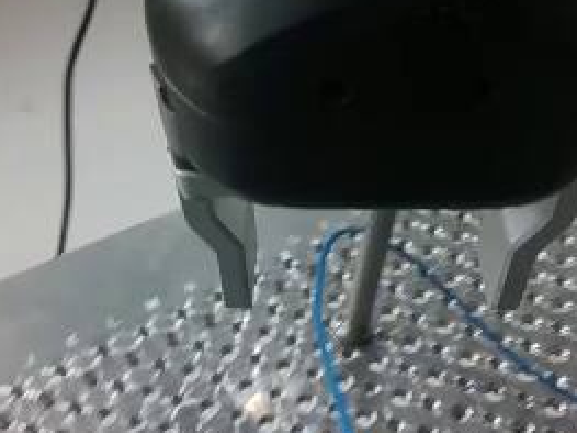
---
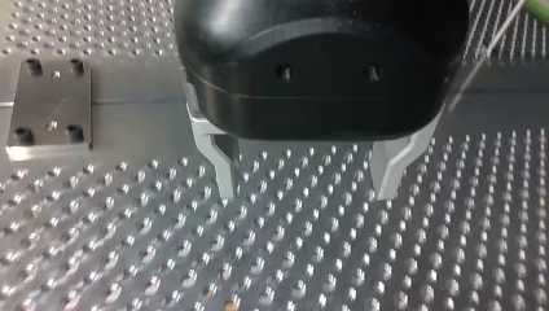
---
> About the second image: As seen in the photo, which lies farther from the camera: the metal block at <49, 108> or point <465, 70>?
point <465, 70>
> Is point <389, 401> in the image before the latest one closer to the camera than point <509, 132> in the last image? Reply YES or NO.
YES
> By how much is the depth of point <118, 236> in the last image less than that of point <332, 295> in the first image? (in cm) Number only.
10.7
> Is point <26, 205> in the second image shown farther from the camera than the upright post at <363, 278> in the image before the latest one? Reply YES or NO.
NO
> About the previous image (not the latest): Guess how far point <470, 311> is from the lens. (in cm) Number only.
33.4
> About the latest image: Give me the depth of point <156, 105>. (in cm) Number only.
31.3
